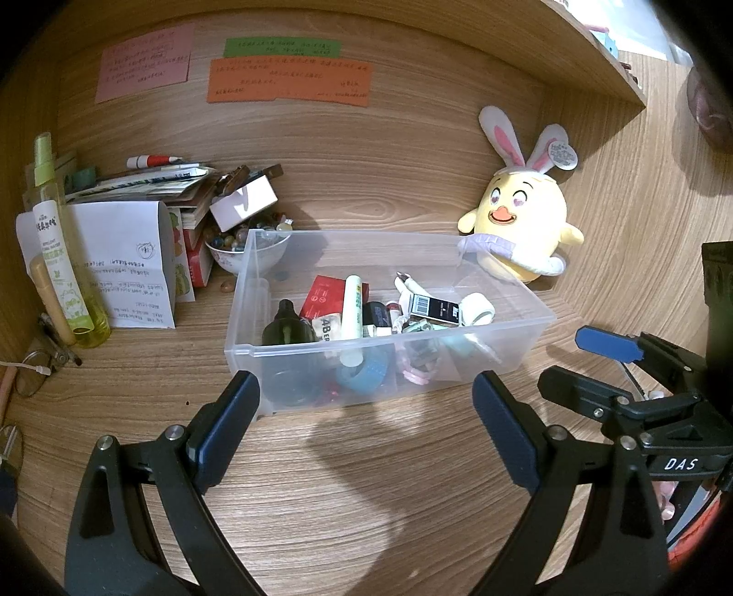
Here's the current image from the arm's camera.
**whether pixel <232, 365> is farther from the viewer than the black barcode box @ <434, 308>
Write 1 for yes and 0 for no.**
0

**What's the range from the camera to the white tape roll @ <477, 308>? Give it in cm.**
around 27.7 centimetres

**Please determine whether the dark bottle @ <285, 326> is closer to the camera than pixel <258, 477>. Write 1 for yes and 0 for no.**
0

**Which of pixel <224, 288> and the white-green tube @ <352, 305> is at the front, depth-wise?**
the white-green tube @ <352, 305>

